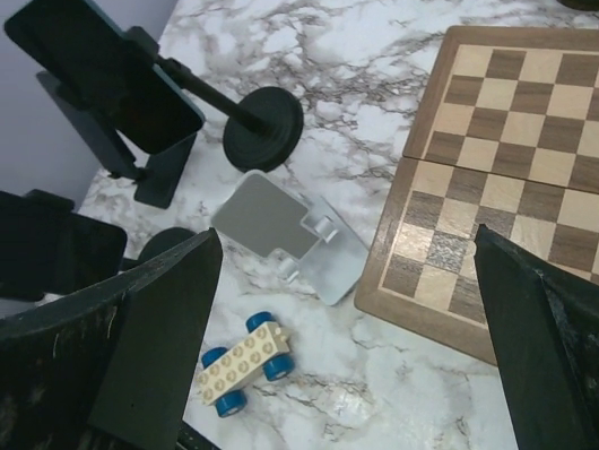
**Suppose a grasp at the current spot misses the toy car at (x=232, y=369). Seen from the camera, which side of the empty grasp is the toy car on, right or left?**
left

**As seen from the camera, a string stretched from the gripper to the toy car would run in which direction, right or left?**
left

